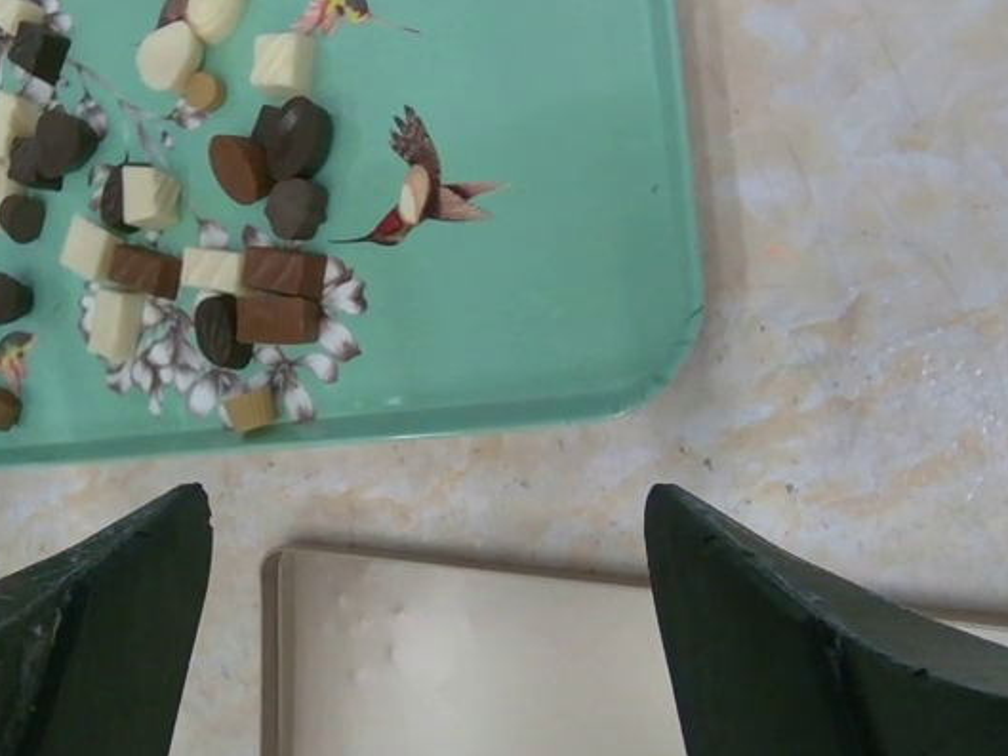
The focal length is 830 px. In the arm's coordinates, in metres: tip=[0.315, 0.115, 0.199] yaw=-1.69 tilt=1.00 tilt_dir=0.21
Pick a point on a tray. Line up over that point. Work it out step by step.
Tray: at (513, 320)
Going straight down, the gripper lands at: (655, 463)
Error right in the picture ≈ -0.055 m
Error up in the picture ≈ 0.057 m
Picture right, in the arm's axes = (cos(yaw), sin(yaw)) = (cos(-1.69), sin(-1.69)) = (-0.119, -0.993)
Picture up, in the arm's axes = (-sin(yaw), cos(yaw)) = (0.993, -0.119)
Move = error right × picture right + error up × picture up = -0.055 × (-0.119, -0.993) + 0.057 × (0.993, -0.119) = (0.063, 0.048) m
Target = tip + move = (0.315, 0.115) + (0.063, 0.048) = (0.378, 0.163) m
Length of the move = √(0.063² + 0.048²) = 0.079 m
Already lined up (within 0.02 m)? 0.079 ≥ 0.02, so no
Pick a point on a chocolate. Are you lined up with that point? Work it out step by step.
Chocolate: at (221, 349)
Going straight down, the gripper lands at: (655, 463)
Error right in the picture ≈ -0.193 m
Error up in the picture ≈ 0.049 m
Picture right, in the arm's axes = (cos(yaw), sin(yaw)) = (cos(-1.69), sin(-1.69)) = (-0.119, -0.993)
Picture up, in the arm's axes = (-sin(yaw), cos(yaw)) = (0.993, -0.119)
Move = error right × picture right + error up × picture up = -0.193 × (-0.119, -0.993) + 0.049 × (0.993, -0.119) = (0.072, 0.186) m
Target = tip + move = (0.315, 0.115) + (0.072, 0.186) = (0.387, 0.301) m
Length of the move = √(0.072² + 0.186²) = 0.199 m
Lined up (within 0.02 m)? 0.199 ≥ 0.02, so no
